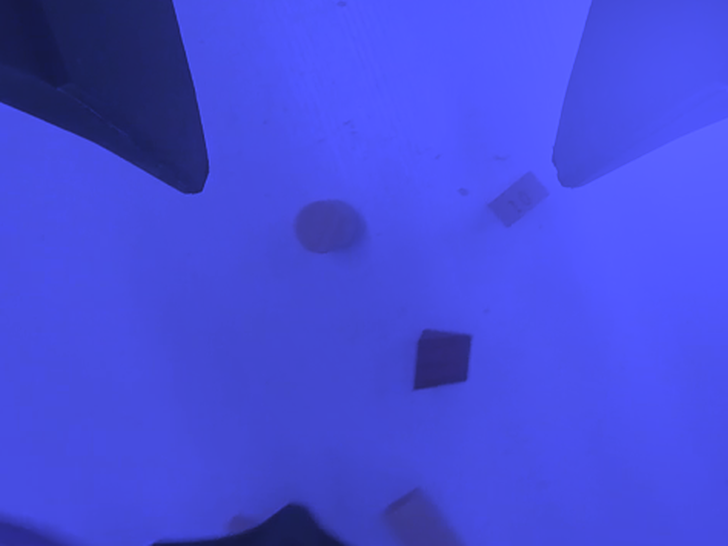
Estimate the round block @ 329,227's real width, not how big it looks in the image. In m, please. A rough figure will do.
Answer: 0.03 meters
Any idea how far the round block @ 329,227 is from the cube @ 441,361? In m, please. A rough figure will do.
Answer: 0.10 meters
